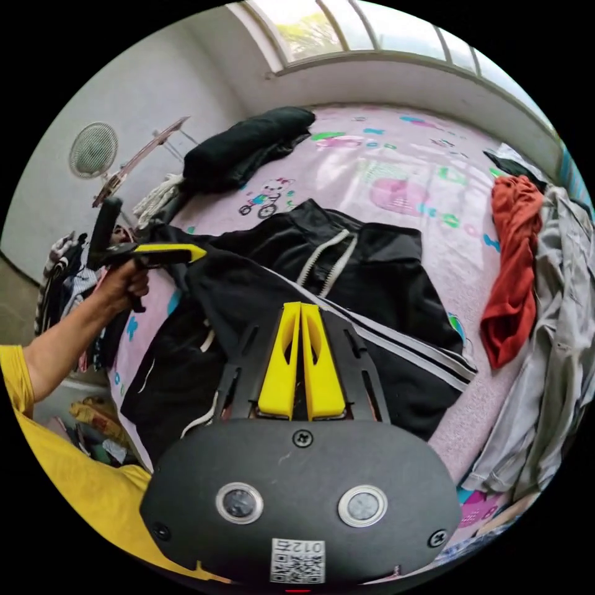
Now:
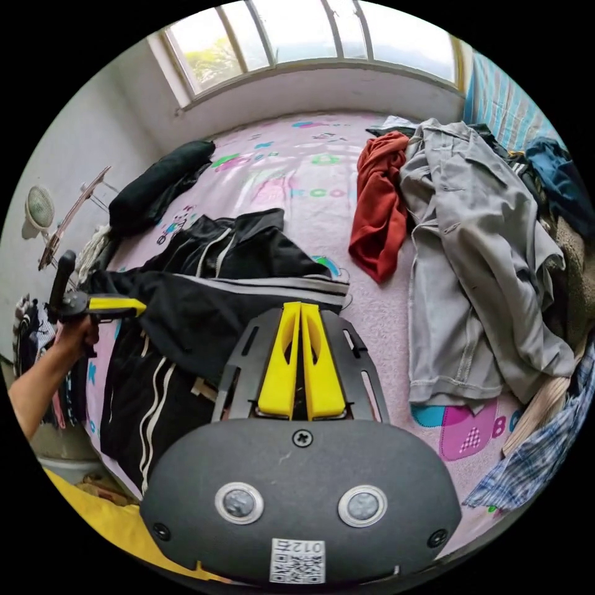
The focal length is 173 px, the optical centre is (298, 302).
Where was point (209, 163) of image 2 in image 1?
[308, 134]
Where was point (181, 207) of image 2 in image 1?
[273, 177]
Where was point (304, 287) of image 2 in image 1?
[442, 363]
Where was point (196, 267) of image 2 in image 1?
[299, 271]
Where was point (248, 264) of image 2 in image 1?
[374, 297]
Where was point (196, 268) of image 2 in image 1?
[299, 272]
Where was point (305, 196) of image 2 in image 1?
[437, 220]
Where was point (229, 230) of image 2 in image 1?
[345, 232]
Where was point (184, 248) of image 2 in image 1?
[283, 237]
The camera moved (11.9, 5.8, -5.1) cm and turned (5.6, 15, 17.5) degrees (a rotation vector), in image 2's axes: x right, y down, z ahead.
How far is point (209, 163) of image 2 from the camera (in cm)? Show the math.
Match in image 1: (308, 134)
Lens distortion: too large to triangulate
Estimated depth ~ 59.6 cm
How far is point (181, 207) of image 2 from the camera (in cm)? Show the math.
Match in image 1: (273, 177)
Lens distortion: too large to triangulate
Estimated depth ~ 46.8 cm
